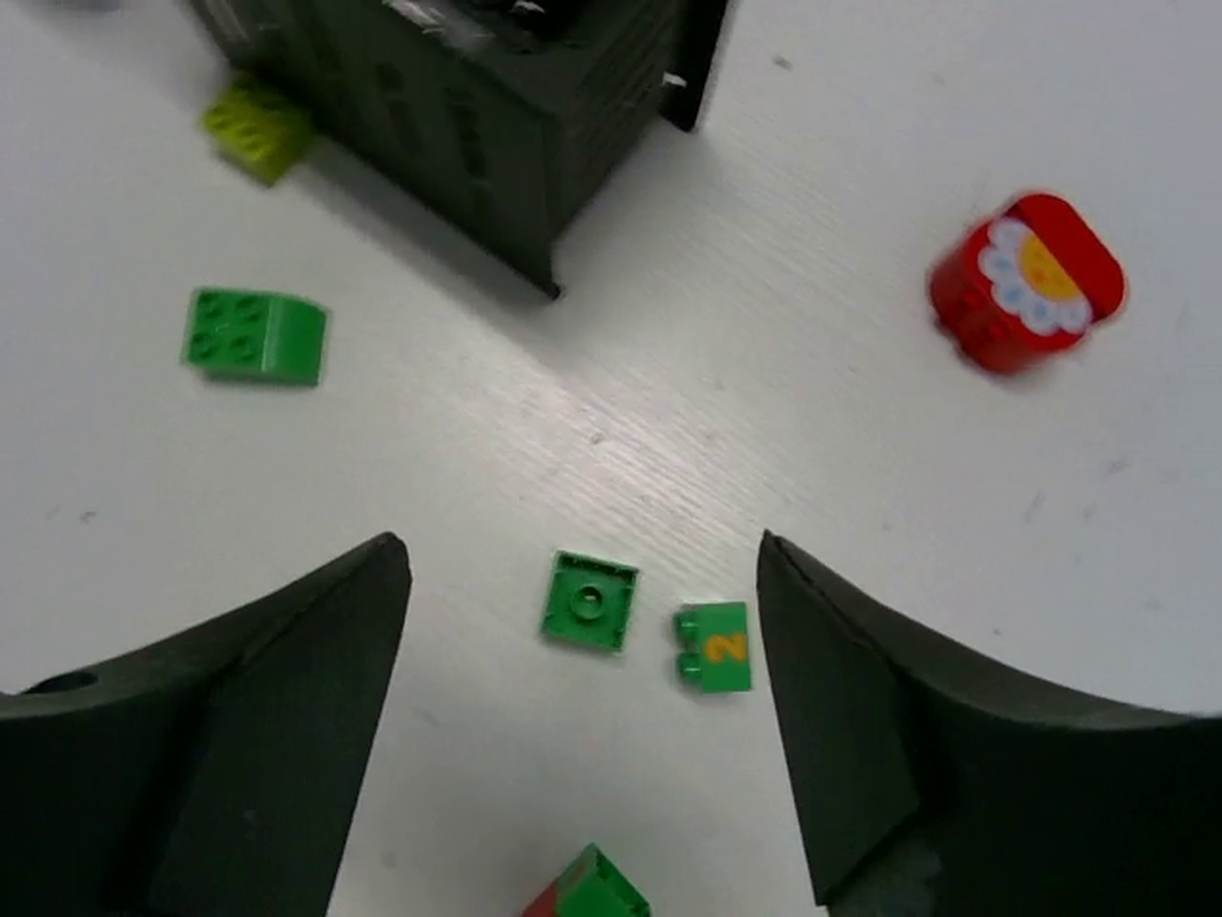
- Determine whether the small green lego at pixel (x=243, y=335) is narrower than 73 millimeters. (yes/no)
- Yes
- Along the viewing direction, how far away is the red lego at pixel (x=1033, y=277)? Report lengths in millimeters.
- 297 millimeters
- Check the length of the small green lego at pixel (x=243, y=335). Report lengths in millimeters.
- 51 millimeters
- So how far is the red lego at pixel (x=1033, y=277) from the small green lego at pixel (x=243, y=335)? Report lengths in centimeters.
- 31.5 centimeters
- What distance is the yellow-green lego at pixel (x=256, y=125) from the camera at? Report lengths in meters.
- 0.307 meters
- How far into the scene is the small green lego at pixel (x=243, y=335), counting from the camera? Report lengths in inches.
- 11.5 inches
